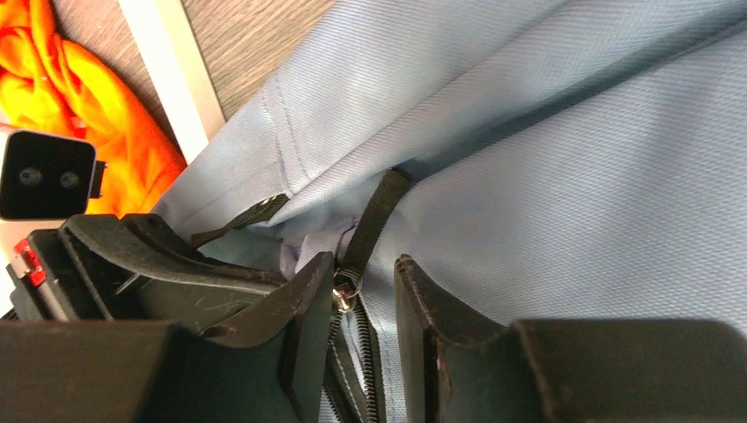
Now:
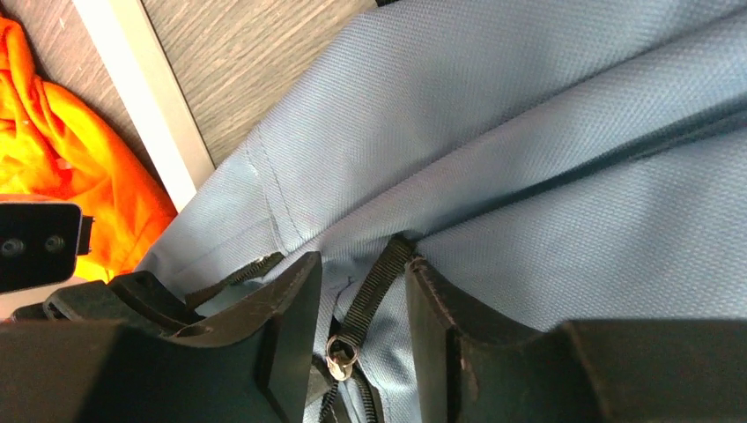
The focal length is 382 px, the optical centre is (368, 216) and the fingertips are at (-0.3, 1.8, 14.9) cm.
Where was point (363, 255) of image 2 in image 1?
[368, 188]
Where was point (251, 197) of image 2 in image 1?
[261, 143]
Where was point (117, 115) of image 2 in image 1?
[133, 74]
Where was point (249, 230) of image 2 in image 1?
[257, 174]
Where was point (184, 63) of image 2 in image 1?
[203, 18]
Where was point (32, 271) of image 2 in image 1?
[47, 203]
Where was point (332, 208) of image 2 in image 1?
[340, 143]
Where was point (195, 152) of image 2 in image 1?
[208, 105]
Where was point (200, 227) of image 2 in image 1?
[210, 175]
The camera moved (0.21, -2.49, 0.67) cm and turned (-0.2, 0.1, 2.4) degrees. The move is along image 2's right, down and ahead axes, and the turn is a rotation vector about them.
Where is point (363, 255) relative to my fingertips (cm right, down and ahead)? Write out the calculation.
Same point in image 1: (368, 188)
Lens distortion: small
With the camera's turn undone = (368, 188) rotated by (0.2, -0.1, -2.4) degrees = (366, 187)
Disparity in y = 187 - 255 = -68 px
Pixels from centre = 187 - 216 = -29 px
Depth = (focal length * move down - pixels from centre * move ahead) / disparity = (382 * (-2.49) - (-29) * 0.67) / (-68) = (-951.18 - (-19.43)) / (-68) = -931.75 / (-68) = 13.7 cm
Right of the camera = (x - centre x) * depth / focal length = (363 - 368) * 13.7 / 382 = -0.2 cm
Down from the camera = (y - centre y) * depth / focal length = (255 - 216) * 13.7 / 382 = 1.4 cm
From the fingertips = (right, down, depth) - fingertips = (-0.2, 1.4, 13.7) - (-0.3, 1.8, 14.9) = (0.1, -0.4, -1.2) cm
Is that point where the fingertips would close? maybe
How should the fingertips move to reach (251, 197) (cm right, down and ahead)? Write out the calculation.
Same point in image 1: (261, 143)
Lens distortion: small
With the camera's turn undone = (261, 143) rotated by (0.2, -0.1, -2.4) degrees = (257, 146)
Disparity in y = 146 - 197 = -51 px
Pixels from centre = 146 - 216 = -70 px
Depth = (focal length * move down - pixels from centre * move ahead) / disparity = (382 * (-2.49) - (-70) * 0.67) / (-51) = (-951.18 - (-46.9)) / (-51) = -904.28 / (-51) = 17.7 cm
Right of the camera = (x - centre x) * depth / focal length = (251 - 368) * 17.7 / 382 = -5.4 cm
Down from the camera = (y - centre y) * depth / focal length = (197 - 216) * 17.7 / 382 = -0.9 cm
From the fingertips = (right, down, depth) - fingertips = (-5.4, -0.9, 17.7) - (-0.3, 1.8, 14.9) = (-5.1, -2.7, 2.8) cm
Is that point where the fingertips would close? no
